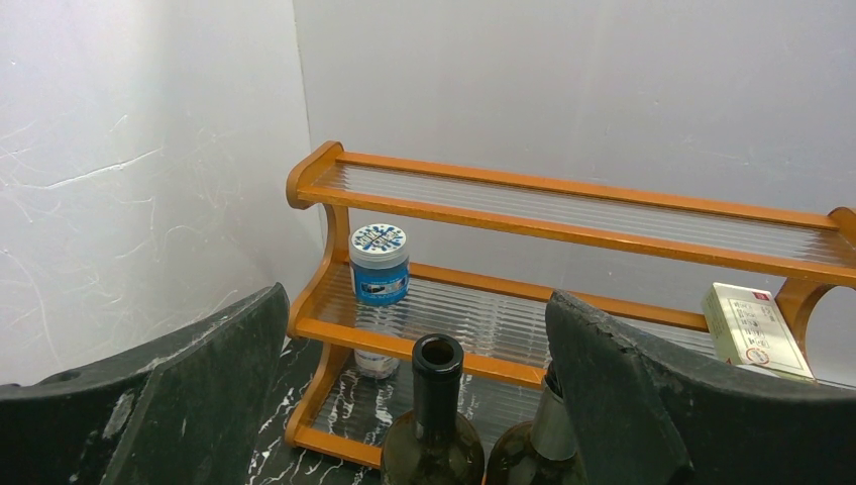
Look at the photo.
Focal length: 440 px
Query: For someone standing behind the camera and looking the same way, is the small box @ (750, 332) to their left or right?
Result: right
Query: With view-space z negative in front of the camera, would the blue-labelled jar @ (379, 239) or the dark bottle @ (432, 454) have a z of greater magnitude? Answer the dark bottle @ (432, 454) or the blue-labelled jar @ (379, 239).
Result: the blue-labelled jar
